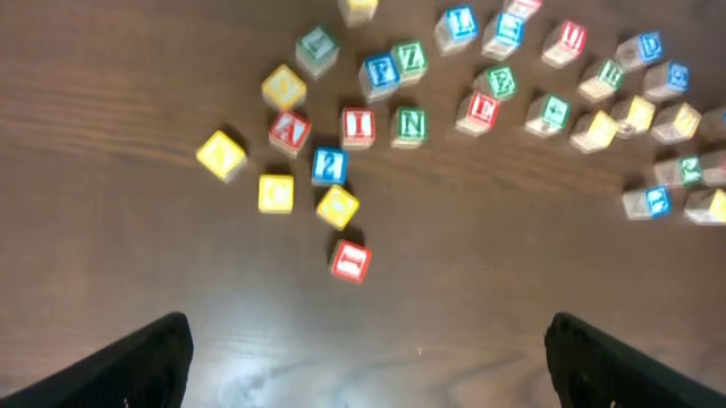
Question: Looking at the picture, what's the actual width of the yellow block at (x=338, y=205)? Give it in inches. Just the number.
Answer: 1.2

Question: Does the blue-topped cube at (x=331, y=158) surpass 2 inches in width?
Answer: no

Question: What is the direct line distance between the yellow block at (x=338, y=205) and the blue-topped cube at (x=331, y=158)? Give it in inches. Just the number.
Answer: 1.7

